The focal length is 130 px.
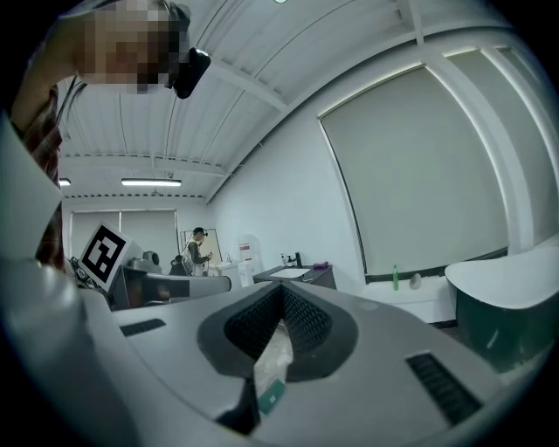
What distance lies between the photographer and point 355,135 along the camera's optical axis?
122.2cm

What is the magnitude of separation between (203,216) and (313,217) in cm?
401.1

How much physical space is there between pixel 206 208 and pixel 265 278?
3914mm

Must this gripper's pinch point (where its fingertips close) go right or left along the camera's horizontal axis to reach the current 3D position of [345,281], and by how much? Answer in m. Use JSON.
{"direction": "right", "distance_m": 0.673}

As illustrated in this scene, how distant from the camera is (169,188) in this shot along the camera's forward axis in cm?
300.5

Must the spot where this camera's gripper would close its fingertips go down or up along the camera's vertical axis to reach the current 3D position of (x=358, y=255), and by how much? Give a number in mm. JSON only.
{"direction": "down", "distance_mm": 303}

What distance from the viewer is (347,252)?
4.011 ft

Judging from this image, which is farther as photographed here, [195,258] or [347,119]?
[195,258]

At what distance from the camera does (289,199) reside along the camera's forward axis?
171.4 centimetres

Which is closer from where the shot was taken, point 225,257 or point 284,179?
point 284,179

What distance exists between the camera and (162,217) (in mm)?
3365

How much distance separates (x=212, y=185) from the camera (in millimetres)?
3571

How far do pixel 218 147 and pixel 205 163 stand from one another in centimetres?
60.6

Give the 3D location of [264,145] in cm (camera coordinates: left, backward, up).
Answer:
(28.8, -202.9, 126.1)

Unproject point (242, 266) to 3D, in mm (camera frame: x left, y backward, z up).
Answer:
(668, -2148, -789)

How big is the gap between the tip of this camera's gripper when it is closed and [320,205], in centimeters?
138.5

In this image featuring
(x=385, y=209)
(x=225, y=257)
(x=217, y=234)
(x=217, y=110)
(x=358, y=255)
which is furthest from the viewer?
(x=217, y=234)

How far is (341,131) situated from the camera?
4.355ft

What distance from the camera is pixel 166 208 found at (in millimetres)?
3391

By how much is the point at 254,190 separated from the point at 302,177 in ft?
3.314

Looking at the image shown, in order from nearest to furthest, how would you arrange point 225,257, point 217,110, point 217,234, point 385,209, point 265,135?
point 385,209, point 217,110, point 265,135, point 225,257, point 217,234

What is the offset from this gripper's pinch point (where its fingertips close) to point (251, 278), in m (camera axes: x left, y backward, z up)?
(0.493, -1.945, -0.894)

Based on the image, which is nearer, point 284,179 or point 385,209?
point 385,209

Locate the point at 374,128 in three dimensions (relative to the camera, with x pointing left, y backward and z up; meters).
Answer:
(-0.984, -1.065, 0.977)

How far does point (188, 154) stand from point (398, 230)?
11.133ft

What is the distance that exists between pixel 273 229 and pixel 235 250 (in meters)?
1.467

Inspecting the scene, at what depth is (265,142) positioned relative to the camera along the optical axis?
6.582 ft
